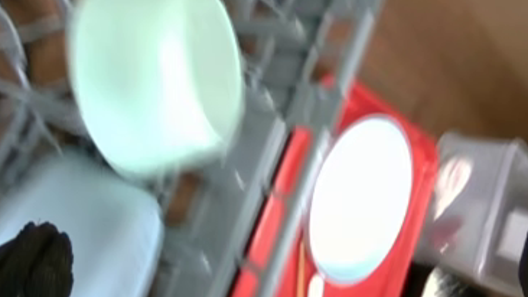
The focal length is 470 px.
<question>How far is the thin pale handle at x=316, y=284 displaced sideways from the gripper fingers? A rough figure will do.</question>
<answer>right 2cm</answer>
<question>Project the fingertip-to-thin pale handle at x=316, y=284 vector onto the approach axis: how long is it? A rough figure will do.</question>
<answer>approx. 28cm</answer>
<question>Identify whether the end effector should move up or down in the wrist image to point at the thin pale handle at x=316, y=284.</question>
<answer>down</answer>
